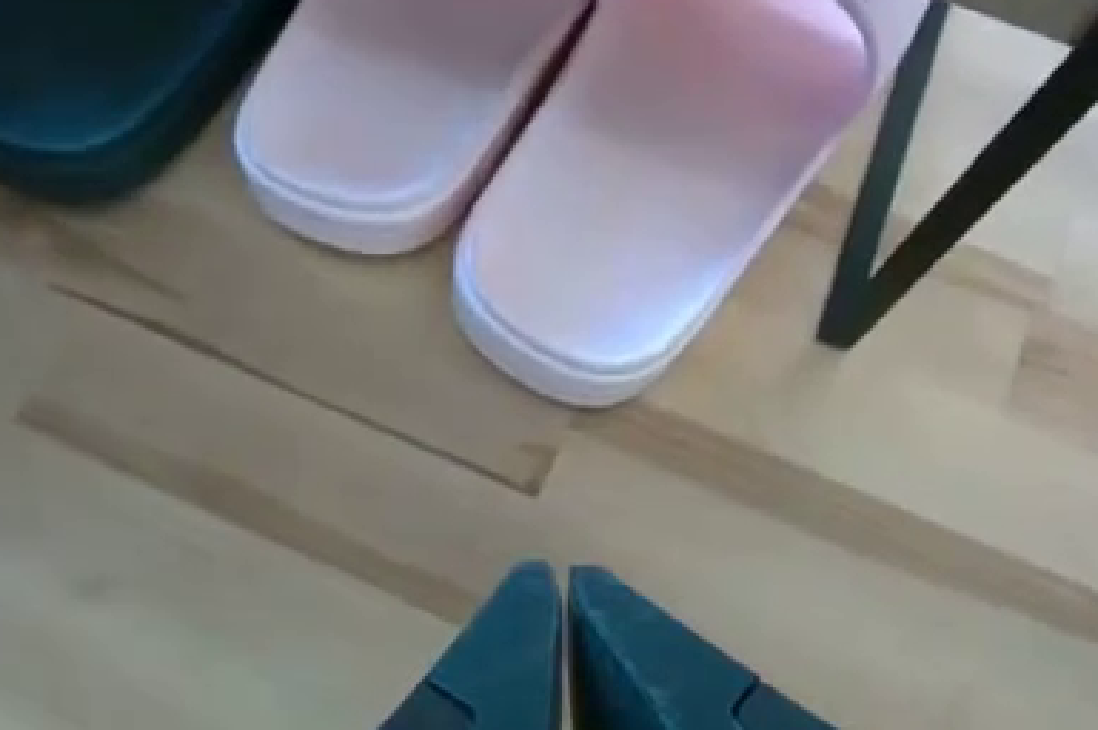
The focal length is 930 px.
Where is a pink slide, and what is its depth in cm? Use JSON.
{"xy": [389, 101], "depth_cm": 29.2}
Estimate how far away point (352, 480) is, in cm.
28.2
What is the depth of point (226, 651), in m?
0.27
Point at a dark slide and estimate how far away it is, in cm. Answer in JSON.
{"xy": [95, 52], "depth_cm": 29.4}
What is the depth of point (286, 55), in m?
0.29
